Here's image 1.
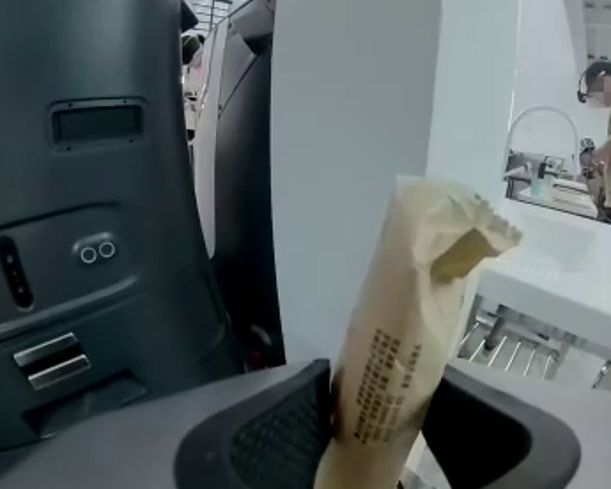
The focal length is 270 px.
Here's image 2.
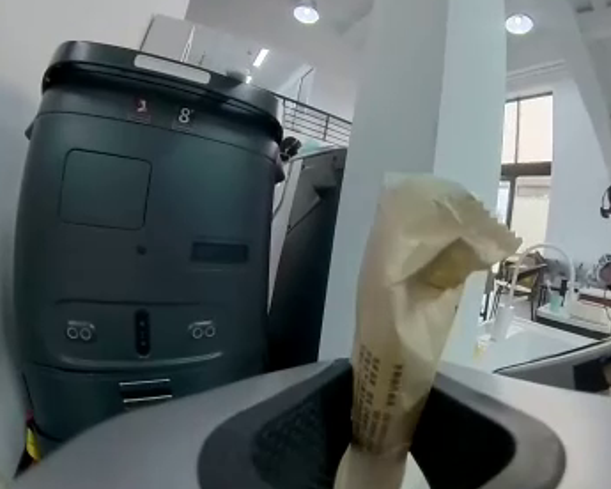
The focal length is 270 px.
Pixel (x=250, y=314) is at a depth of 0.60 metres.
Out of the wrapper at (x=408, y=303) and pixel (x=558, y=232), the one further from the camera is pixel (x=558, y=232).
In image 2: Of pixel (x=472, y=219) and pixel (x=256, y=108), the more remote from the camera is pixel (x=256, y=108).
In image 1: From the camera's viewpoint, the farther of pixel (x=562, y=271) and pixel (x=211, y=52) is pixel (x=211, y=52).
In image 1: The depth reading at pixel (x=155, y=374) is 0.42 metres.
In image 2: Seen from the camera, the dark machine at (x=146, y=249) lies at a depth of 0.46 metres.
